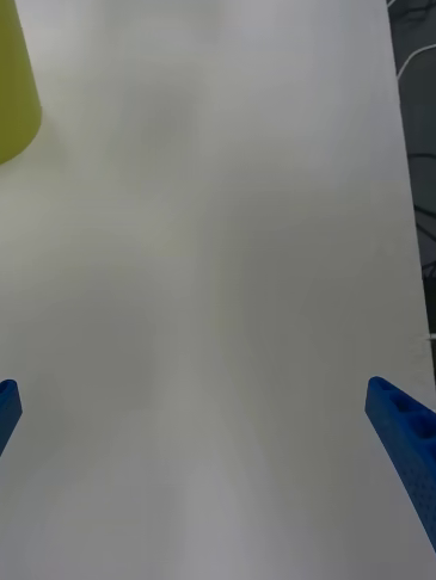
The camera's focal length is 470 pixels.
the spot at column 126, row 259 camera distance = 18.6 in
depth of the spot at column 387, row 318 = 18.0 in
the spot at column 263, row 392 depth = 16.6 in
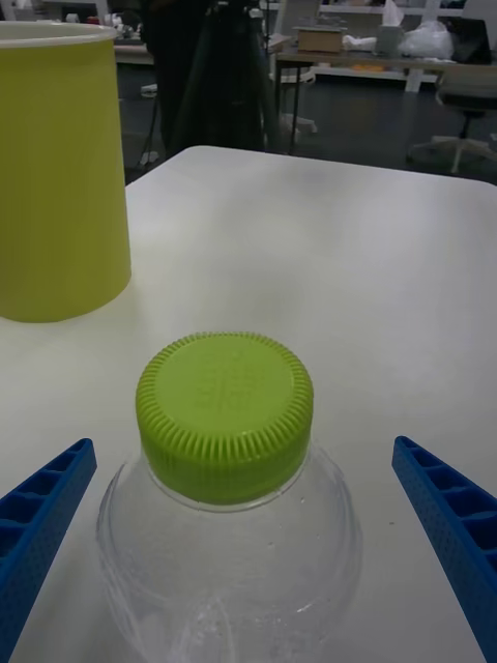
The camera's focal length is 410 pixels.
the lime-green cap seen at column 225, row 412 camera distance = 2.6 in
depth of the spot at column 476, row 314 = 16.7 in
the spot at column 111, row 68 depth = 12.9 in
